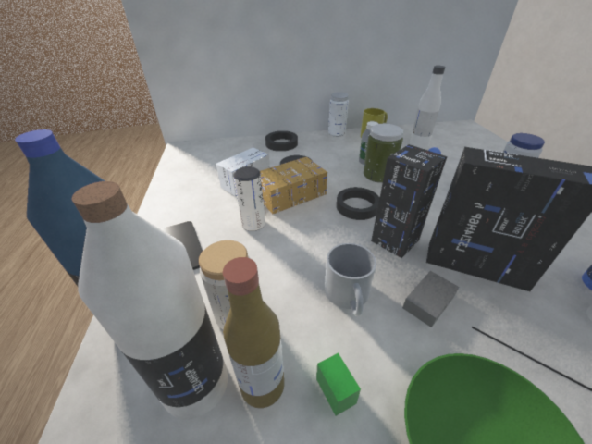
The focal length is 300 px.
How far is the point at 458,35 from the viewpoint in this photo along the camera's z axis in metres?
0.94

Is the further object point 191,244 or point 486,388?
point 191,244

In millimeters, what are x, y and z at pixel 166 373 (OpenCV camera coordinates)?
(-128, 150, 296)

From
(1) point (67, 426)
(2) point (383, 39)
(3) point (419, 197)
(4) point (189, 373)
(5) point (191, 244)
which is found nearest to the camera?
(4) point (189, 373)

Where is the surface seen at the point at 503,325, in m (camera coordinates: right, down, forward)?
(0.326, 0.162, 0.469)

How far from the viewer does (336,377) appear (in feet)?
1.20

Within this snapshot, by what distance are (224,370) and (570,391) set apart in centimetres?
45.6

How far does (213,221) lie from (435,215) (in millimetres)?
508

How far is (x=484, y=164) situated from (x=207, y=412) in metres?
0.51

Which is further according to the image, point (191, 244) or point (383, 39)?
point (383, 39)

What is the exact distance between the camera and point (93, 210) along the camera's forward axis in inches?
8.01

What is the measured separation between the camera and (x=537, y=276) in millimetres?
493

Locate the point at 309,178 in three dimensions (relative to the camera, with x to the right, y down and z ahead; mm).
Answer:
(31, -100, 696)

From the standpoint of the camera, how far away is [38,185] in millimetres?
299

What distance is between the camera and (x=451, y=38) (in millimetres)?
945

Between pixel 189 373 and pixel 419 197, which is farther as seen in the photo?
pixel 419 197

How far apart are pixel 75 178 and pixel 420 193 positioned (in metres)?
0.47

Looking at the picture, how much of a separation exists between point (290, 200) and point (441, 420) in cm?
48.6

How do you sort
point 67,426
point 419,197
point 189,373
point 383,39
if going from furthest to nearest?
1. point 383,39
2. point 419,197
3. point 67,426
4. point 189,373

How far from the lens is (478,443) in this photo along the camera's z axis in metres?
0.35

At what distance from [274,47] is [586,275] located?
91.7 cm

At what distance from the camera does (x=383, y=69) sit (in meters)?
0.97

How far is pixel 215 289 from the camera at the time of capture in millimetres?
397
